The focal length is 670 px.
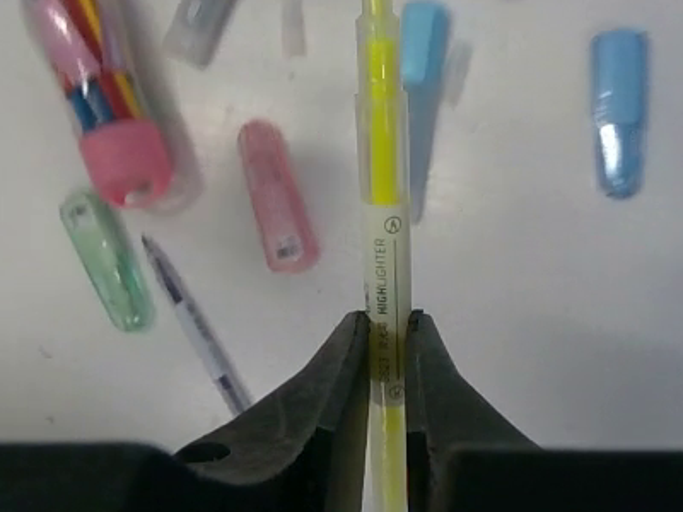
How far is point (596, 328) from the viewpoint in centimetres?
34.2

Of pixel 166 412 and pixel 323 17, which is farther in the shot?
pixel 166 412

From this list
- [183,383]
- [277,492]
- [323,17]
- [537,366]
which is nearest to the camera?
[277,492]

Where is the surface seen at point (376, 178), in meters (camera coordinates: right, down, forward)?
(0.007, -0.015, 0.129)

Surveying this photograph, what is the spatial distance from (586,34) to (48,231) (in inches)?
12.94

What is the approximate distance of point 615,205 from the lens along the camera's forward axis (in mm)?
337

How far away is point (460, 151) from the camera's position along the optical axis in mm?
356

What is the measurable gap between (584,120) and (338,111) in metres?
0.133

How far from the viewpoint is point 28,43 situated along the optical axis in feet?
1.371

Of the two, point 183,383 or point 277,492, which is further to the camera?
point 183,383

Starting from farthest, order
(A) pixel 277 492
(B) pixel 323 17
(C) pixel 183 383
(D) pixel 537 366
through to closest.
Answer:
(C) pixel 183 383 → (B) pixel 323 17 → (D) pixel 537 366 → (A) pixel 277 492

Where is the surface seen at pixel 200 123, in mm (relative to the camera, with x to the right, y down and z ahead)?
(-80, -76, 393)

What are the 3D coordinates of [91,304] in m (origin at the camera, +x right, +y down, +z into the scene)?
(-0.147, 0.029, 0.414)

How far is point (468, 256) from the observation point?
0.357 metres

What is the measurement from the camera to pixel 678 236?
12.99 inches

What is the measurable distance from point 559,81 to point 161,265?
24.6cm

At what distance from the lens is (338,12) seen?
0.371 meters

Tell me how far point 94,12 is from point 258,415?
1.102 ft

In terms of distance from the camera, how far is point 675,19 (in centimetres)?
32.7

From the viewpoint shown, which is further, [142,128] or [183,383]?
[183,383]

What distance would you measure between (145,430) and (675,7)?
376 millimetres

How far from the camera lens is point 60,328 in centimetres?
41.9

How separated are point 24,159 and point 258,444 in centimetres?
39.4
